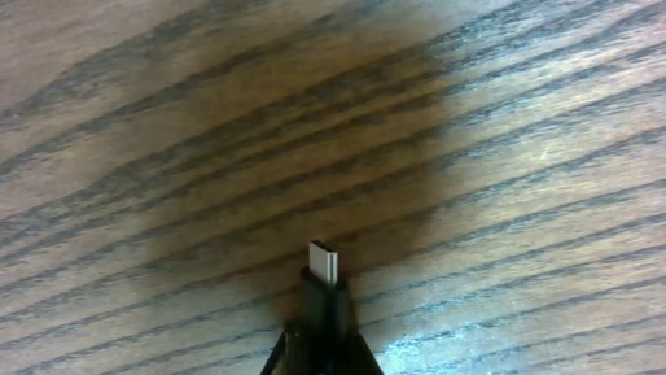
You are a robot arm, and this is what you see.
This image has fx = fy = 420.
So how far is pixel (77, 147) from pixel (156, 225)? Measure in cm. Round it. Write numbers in words. -> Two centimetres.
What is the distance between the camera and pixel (360, 216)? Measure in cm. Round it. Write numbers in words. -> Nine centimetres.
Kindly provide the distance between pixel (366, 188) and pixel (498, 126). Measure in cm. Round it. Write numbers in words. -> Three centimetres.
What distance is there between pixel (360, 216) and pixel (87, 241)? Measure in cm. Round it. Write numbers in words. -> Six centimetres.
What depth does the camera see pixel (550, 251) at? Measure in cm. Round it. Write numbers in words. -> Nine centimetres.
From the camera, how far is pixel (87, 241)? Measure in cm. Round it. Write numbers in words. -> Nine centimetres.
